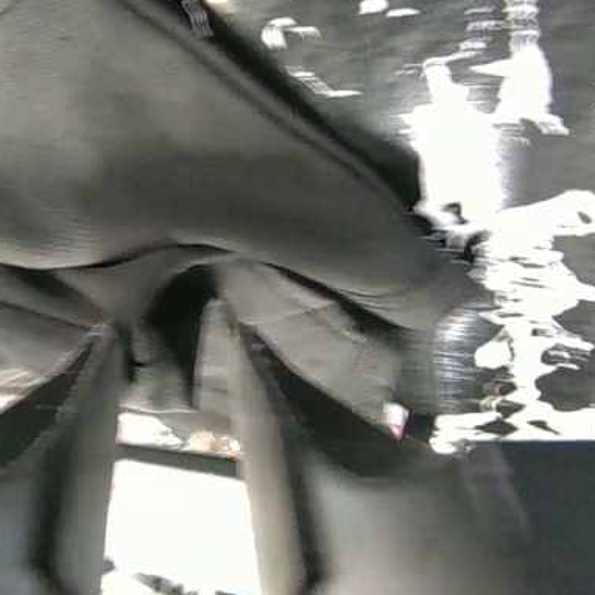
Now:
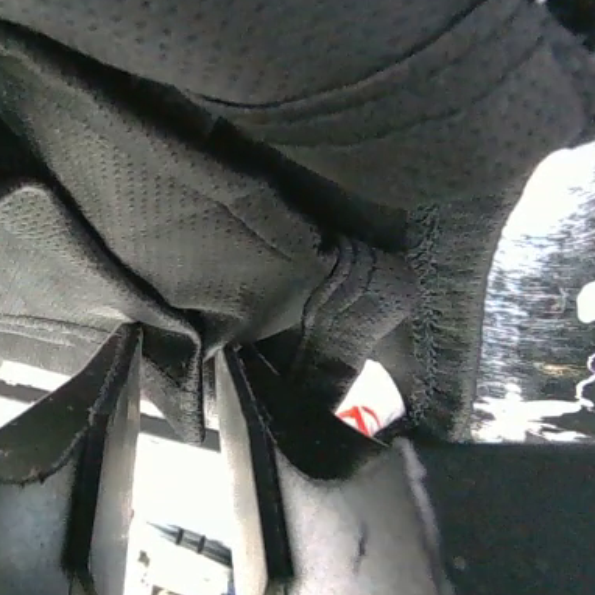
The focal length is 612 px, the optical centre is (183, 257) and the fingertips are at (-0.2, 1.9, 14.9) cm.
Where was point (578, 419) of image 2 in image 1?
[492, 425]
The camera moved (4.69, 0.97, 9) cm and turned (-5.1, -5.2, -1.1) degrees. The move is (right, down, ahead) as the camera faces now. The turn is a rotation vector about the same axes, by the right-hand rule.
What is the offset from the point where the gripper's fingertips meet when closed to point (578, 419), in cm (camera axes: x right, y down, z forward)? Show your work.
Match in image 1: (492, 425)
Lens distortion: small
Corrected for the turn = (492, 425) rotated by (5.1, 5.2, 1.1) degrees = (555, 381)
Parallax in y = 381 − 419 = -38 px
Pixels from centre = 381 − 257 = 124 px
Depth = (focal length × move down − pixels from centre × move ahead) / parallax = (612 × 0.97 − 124 × 9) / (-38) = (593.64 − 1116) / (-38) = -522.36 / (-38) = 13.7 cm
Right of the camera = (x − centre x) × depth / focal length = (578 − 183) × 13.7 / 612 = 8.8 cm
Down from the camera = (y − centre y) × depth / focal length = (419 − 257) × 13.7 / 612 = 3.6 cm
Offset = (right, down, depth) − fingertips = (8.8, 3.6, 13.7) − (-0.2, 1.9, 14.9) = (9.0, 1.7, -1.2) cm
Is that point where the fingertips would close? no
